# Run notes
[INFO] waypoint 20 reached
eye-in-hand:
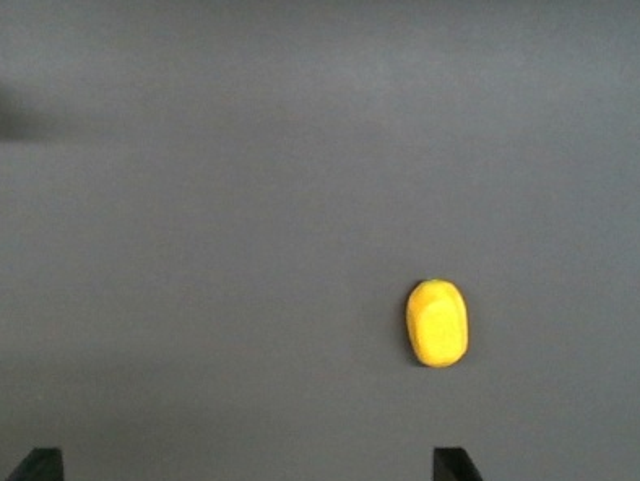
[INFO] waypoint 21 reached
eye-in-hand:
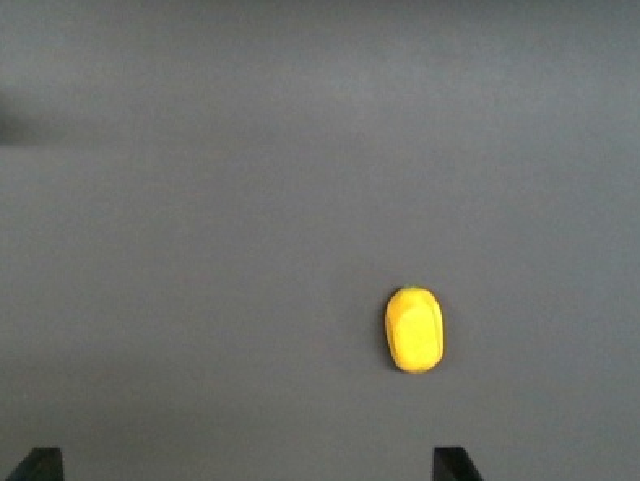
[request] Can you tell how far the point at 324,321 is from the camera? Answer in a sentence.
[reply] I'd estimate 60.4 cm.
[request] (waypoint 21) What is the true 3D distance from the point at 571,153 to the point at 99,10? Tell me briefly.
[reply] About 45.7 cm, straight-line.
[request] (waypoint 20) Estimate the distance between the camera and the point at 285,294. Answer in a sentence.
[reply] I'd estimate 58.6 cm.
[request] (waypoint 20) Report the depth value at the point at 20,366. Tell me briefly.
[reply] Around 57.7 cm.
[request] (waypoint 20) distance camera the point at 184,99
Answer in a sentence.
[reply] It's roughly 56.1 cm from the lens.
